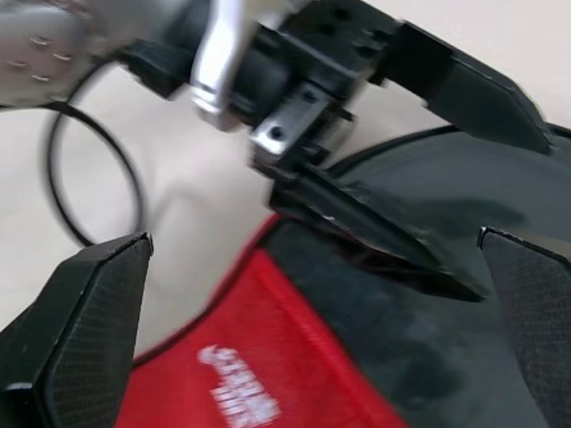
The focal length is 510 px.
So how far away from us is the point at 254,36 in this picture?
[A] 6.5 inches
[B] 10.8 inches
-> [A]
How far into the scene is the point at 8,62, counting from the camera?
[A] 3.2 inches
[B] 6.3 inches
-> [B]
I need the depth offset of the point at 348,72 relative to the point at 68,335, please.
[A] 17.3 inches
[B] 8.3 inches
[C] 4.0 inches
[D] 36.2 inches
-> [C]
